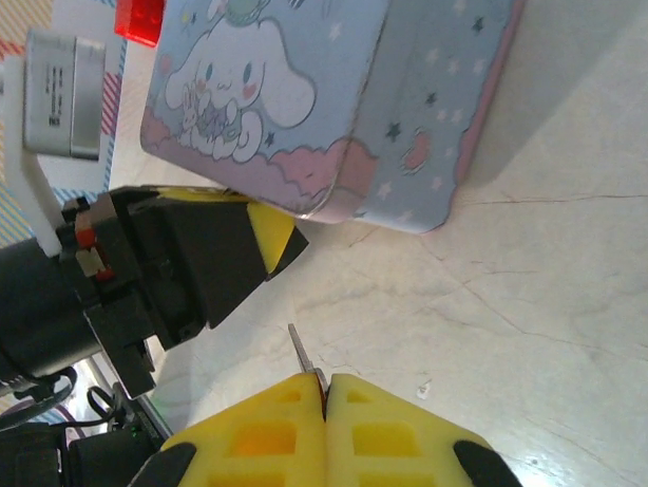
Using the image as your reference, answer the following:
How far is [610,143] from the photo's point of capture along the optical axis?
0.14m

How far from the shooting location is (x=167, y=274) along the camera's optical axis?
0.562 ft

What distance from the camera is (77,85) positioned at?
0.14 m

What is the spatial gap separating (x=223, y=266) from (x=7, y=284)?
79 millimetres

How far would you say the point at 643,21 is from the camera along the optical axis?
0.14 meters

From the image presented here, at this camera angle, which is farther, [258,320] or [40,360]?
[258,320]

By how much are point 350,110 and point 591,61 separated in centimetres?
9.5

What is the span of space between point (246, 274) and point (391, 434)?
12.3 cm

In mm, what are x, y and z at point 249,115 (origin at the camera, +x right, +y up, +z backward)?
(-28, 49, -158)

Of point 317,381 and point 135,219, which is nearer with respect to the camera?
point 317,381

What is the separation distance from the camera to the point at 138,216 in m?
0.16

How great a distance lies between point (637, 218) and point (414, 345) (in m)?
0.10

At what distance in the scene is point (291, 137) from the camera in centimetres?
13.8

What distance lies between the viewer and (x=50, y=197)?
0.489 feet

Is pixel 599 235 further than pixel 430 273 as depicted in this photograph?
No

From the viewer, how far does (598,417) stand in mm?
141

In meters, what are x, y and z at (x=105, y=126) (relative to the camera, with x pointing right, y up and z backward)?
(-0.320, 0.171, -0.596)
